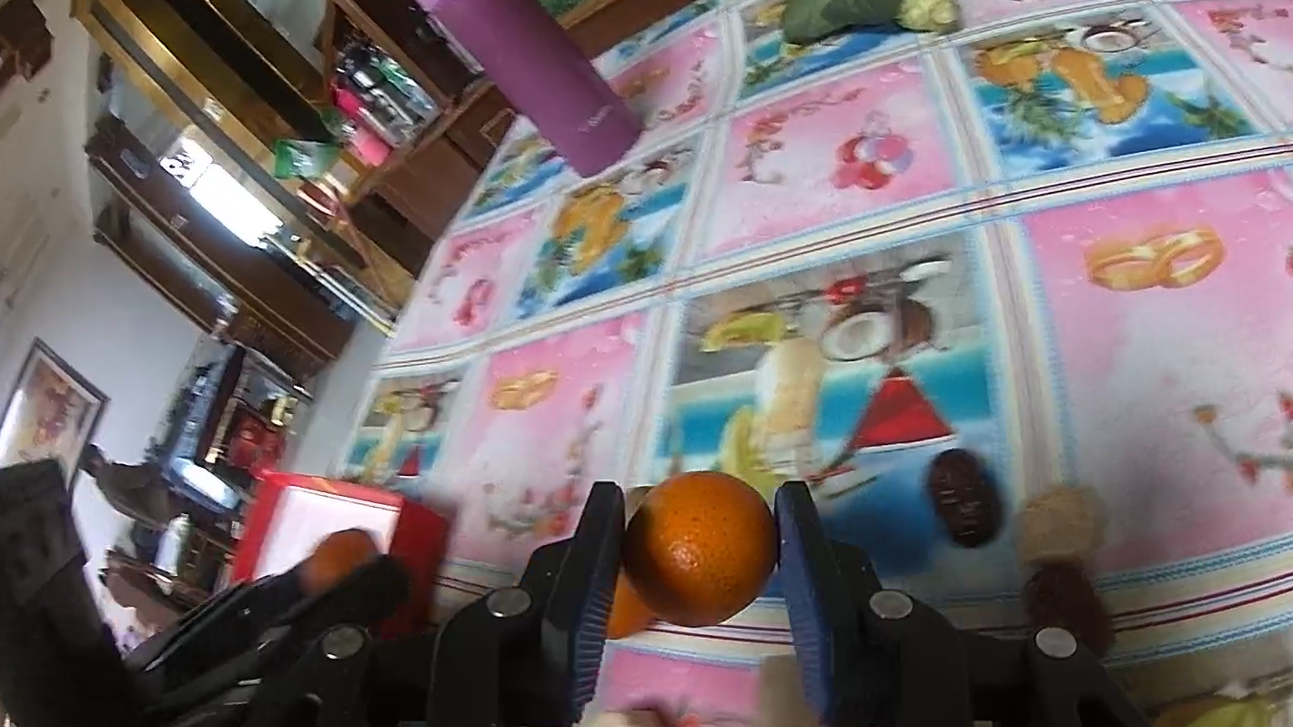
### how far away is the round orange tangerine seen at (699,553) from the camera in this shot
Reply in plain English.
The depth is 0.109 metres.

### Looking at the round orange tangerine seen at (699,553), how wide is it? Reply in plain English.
I'd put it at 0.031 metres.

